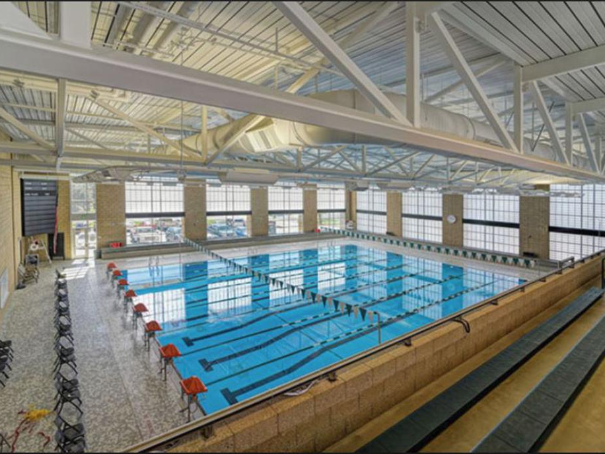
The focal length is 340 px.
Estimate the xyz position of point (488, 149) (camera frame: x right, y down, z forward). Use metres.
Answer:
(2.12, -0.89, 3.99)

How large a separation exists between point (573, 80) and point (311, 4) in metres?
4.29

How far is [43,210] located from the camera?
14150 millimetres

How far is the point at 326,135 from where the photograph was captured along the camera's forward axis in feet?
16.6

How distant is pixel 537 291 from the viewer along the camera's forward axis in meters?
5.81

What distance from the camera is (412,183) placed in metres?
14.8

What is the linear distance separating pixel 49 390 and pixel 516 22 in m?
8.83

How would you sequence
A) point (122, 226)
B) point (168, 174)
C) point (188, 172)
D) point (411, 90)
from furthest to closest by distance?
point (122, 226)
point (168, 174)
point (188, 172)
point (411, 90)

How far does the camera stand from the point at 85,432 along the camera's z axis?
5.00 meters

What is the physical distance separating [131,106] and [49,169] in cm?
342

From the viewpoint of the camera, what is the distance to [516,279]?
50.2 feet

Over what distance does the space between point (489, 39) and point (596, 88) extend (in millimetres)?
3011

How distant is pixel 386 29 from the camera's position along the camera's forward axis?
13.5 feet

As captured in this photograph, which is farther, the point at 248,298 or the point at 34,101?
the point at 248,298

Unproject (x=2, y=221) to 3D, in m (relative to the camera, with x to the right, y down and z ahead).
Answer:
(-8.71, -0.15, 9.71)

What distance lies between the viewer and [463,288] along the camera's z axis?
47.5 ft

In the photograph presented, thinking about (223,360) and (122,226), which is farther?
(122,226)

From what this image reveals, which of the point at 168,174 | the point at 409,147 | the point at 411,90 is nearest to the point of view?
the point at 411,90

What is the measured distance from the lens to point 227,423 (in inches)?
99.2

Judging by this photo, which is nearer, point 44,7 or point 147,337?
point 44,7

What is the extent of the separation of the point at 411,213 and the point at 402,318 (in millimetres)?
17019

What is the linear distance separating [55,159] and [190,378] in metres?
6.10

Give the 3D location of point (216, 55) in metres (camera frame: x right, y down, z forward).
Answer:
(-1.21, -2.43, 4.83)
